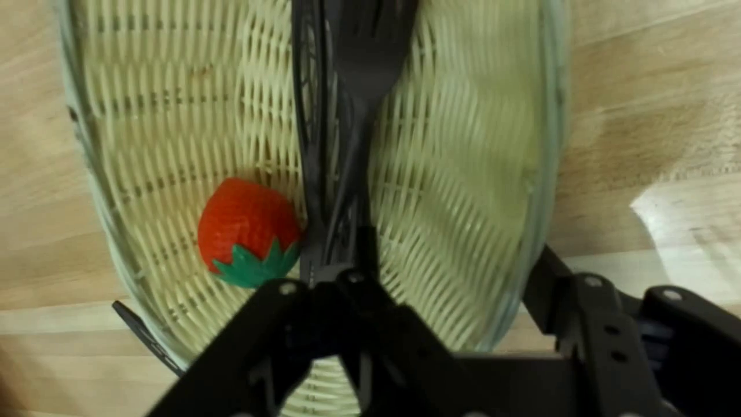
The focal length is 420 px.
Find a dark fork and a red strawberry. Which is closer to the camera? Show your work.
Dark fork: pixel (377, 21), depth ≈ 14.3 cm
Red strawberry: pixel (248, 225), depth ≈ 16.3 cm
Depths: 14.3 < 16.3
Answer: dark fork
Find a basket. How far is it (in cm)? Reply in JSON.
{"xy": [176, 65], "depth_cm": 16.9}
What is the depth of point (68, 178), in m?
0.26
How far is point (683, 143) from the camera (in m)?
0.14
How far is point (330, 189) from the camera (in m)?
0.18
